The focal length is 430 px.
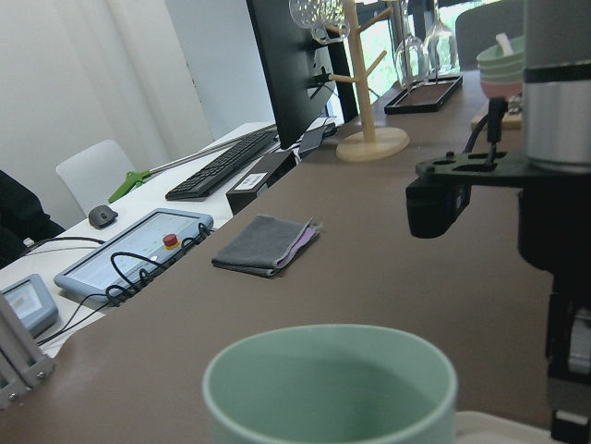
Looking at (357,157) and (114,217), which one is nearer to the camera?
(357,157)

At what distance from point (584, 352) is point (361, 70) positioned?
26.90 inches

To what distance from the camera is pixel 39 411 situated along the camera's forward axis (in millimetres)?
459

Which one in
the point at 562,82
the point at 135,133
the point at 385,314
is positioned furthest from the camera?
the point at 135,133

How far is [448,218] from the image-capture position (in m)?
0.258

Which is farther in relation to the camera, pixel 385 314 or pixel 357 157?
pixel 357 157

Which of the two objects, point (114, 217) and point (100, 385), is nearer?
point (100, 385)

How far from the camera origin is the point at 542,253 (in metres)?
0.231

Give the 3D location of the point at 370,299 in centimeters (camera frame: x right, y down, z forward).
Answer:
(8.4, 8.4, 48.2)

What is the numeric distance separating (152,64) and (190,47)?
0.255 metres

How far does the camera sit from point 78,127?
240.8 centimetres

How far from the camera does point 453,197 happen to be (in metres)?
0.258

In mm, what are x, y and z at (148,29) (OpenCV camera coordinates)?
(-734, -969, 2129)

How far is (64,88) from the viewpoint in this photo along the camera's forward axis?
232.3cm

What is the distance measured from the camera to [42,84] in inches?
88.37

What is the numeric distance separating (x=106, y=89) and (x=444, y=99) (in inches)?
80.34

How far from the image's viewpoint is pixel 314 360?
181 millimetres

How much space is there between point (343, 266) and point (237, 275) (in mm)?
148

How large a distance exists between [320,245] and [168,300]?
221 millimetres

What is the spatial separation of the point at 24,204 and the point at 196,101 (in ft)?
3.521

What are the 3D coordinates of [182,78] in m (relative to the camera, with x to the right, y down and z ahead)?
(-0.579, -0.745, 2.189)

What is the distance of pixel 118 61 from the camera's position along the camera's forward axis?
2326mm

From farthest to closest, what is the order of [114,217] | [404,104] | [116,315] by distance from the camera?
[114,217] > [404,104] > [116,315]
